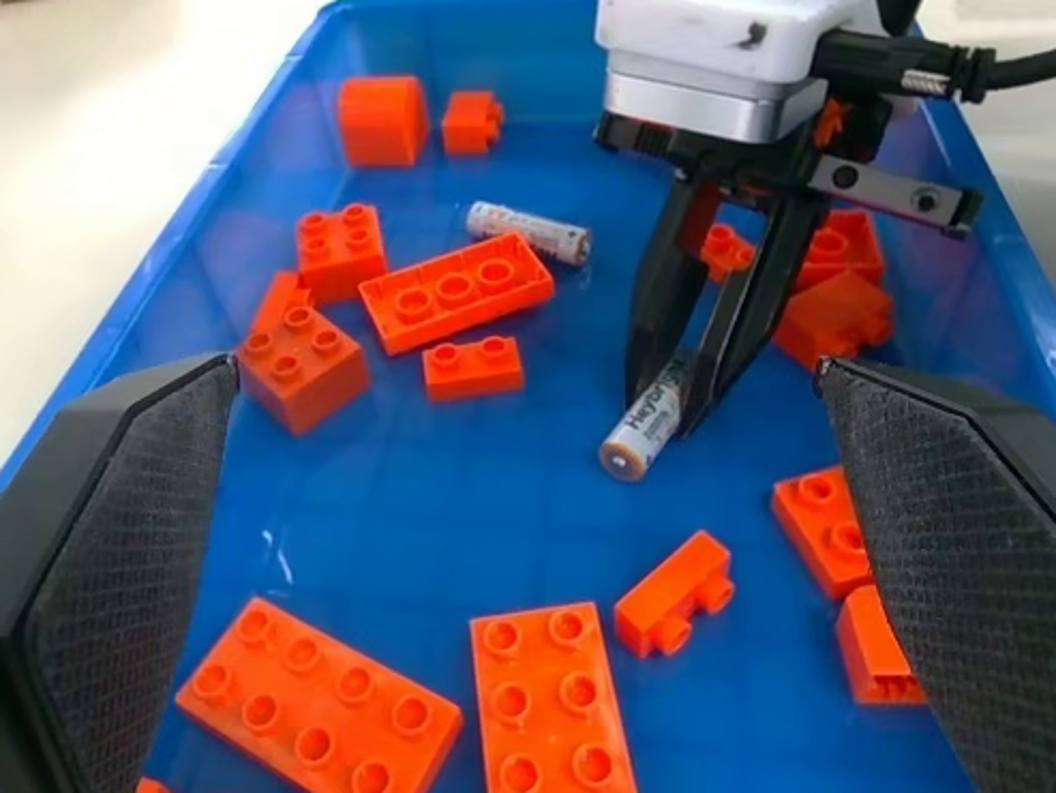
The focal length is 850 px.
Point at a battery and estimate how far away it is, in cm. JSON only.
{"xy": [566, 241], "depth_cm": 29.4}
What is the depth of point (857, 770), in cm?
17.5
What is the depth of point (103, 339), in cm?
21.9
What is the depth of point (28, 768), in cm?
5.9
